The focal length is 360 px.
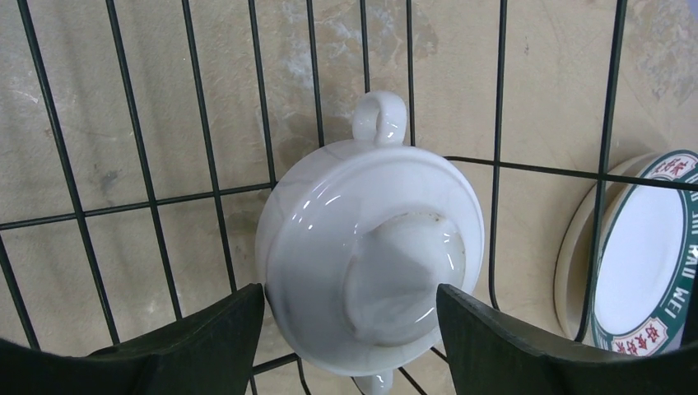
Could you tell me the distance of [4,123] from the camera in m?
0.14

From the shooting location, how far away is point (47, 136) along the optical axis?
0.15 m

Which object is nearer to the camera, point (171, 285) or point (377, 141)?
point (377, 141)

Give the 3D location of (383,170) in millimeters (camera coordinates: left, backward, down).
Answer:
(-10, -127, -11)

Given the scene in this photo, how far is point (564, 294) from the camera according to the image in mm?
312

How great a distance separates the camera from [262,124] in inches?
7.23

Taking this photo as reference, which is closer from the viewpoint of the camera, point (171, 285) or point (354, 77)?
point (171, 285)

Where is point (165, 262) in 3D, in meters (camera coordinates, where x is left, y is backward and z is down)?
(0.094, -0.176, 0.030)

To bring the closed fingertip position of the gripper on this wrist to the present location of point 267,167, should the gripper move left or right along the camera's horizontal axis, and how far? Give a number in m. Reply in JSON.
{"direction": "left", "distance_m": 0.044}

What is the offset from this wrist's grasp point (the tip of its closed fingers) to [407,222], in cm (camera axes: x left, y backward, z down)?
(-2.2, 1.5, -2.8)

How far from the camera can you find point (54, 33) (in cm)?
14.2

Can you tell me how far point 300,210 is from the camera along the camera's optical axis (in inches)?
4.71

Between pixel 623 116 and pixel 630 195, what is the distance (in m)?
0.09

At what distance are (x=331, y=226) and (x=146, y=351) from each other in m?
0.07

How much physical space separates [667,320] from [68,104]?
1.652 ft

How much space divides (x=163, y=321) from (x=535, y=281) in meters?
0.29

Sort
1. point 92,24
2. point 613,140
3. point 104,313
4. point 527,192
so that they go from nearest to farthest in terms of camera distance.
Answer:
1. point 92,24
2. point 104,313
3. point 527,192
4. point 613,140

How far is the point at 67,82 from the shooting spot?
14.7 centimetres

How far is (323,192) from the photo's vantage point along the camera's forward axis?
0.12 meters

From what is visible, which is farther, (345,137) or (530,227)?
(530,227)

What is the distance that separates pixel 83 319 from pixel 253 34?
0.16 m

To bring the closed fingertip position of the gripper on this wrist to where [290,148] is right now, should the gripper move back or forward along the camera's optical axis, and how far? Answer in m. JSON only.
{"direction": "forward", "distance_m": 0.047}

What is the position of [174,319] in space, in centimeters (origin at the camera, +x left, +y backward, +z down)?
(9.3, -18.2, 6.0)

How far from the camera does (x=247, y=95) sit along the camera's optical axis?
178mm

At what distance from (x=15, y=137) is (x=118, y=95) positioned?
0.135 ft

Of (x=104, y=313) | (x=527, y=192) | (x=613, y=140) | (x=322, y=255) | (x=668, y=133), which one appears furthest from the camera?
(x=668, y=133)

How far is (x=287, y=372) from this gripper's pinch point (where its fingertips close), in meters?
0.11
